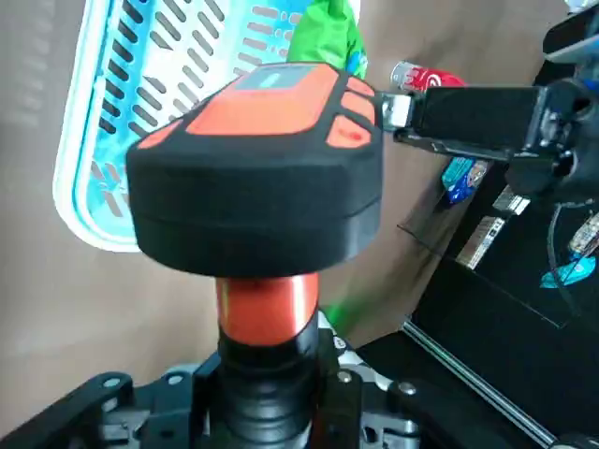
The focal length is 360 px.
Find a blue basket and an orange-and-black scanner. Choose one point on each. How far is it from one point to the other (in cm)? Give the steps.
Blue basket: pixel (151, 56), depth ≈ 43.2 cm
Orange-and-black scanner: pixel (260, 184), depth ≈ 7.4 cm
Offset across the image ≈ 26.2 cm
Depth offset = 43.2 - 7.4 = 35.8 cm
Total distance = √(offset across the image² + depth offset²) = √(26.2² + 35.8²) = 44.4 cm
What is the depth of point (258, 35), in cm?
47.8
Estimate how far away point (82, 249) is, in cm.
49.3
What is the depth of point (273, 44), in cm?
47.9
